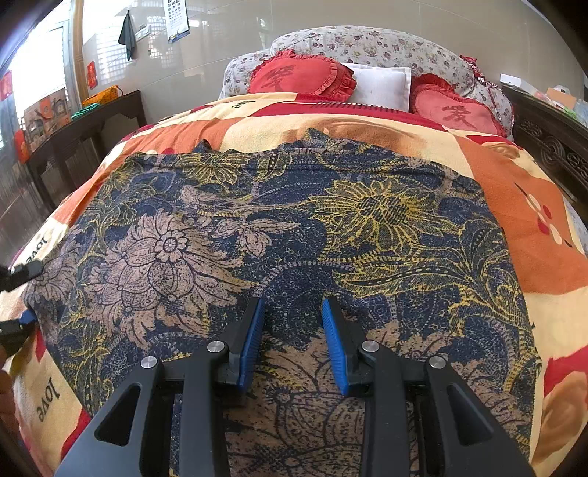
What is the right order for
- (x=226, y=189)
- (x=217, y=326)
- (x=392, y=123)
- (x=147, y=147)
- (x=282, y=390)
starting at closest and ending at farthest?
(x=282, y=390), (x=217, y=326), (x=226, y=189), (x=392, y=123), (x=147, y=147)

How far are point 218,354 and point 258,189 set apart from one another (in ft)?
0.480

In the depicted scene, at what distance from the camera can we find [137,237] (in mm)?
162

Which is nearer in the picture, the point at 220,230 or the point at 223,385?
the point at 223,385

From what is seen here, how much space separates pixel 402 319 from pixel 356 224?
0.068 m

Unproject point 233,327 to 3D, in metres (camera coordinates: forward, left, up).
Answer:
(0.089, 0.026, -0.035)

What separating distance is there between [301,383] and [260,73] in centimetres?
91.8

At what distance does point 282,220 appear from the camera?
0.505 ft

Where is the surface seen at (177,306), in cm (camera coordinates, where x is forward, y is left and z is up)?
(11.4, 6.8, -3.5)

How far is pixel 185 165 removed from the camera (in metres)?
0.233

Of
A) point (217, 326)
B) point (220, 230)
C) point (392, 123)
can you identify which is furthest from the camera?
point (392, 123)

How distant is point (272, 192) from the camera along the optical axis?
18.2 cm

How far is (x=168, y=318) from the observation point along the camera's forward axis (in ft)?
0.354

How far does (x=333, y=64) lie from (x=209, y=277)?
725 millimetres

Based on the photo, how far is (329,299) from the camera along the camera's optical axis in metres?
0.109

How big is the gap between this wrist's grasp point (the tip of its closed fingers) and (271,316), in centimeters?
2.1

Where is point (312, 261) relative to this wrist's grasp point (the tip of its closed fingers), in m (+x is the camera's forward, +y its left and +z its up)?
(0.000, -0.009, 0.028)

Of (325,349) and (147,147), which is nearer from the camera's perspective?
(325,349)

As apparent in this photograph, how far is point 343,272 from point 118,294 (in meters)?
0.151

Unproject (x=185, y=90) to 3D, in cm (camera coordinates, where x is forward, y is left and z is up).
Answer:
(111.9, 73.9, 104.4)

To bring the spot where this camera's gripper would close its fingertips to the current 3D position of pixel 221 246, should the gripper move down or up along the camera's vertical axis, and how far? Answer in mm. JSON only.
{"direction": "up", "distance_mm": 36}

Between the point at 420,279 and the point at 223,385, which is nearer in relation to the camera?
the point at 223,385

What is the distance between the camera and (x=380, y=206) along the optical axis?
0.149 metres

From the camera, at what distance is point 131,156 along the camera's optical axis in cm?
25.4

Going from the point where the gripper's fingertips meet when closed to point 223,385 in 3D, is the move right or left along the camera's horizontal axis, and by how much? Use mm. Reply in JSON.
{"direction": "left", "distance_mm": 25}

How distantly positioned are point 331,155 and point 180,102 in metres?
1.580

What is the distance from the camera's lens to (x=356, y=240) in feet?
0.441
